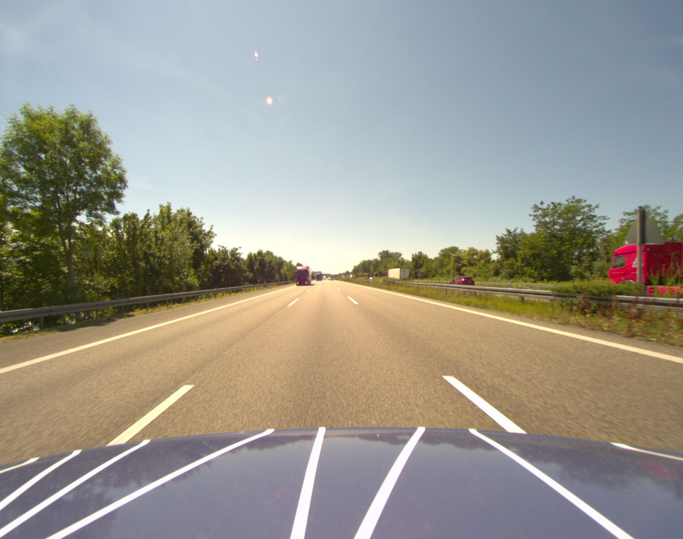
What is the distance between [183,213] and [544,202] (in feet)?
161

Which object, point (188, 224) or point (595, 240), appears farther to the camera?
point (595, 240)

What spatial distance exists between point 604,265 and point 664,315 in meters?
35.8

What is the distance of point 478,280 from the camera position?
33371 millimetres

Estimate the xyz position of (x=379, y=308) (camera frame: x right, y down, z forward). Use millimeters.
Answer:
(1788, 1942, 14605)

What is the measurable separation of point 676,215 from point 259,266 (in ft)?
182

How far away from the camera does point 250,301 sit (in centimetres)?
2091

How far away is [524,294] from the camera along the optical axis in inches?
495

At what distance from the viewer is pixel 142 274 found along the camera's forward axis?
712 inches

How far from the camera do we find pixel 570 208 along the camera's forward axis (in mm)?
42616

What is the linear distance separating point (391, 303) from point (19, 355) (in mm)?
14771

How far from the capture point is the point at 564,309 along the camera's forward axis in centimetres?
1038

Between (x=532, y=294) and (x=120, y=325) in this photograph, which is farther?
(x=532, y=294)

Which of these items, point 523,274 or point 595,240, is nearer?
point 595,240

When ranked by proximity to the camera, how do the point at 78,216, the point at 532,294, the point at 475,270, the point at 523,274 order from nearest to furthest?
the point at 532,294 < the point at 78,216 < the point at 523,274 < the point at 475,270

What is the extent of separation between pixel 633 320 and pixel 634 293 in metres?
0.73

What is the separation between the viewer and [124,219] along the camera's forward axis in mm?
17230

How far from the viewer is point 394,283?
113 ft

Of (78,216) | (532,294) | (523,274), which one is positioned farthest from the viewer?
(523,274)

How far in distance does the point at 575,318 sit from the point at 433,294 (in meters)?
10.7

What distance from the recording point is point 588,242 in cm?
4080

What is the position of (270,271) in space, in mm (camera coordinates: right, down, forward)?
(-18184, 624, 72267)

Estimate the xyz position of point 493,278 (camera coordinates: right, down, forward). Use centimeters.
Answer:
(2641, 172, 5366)
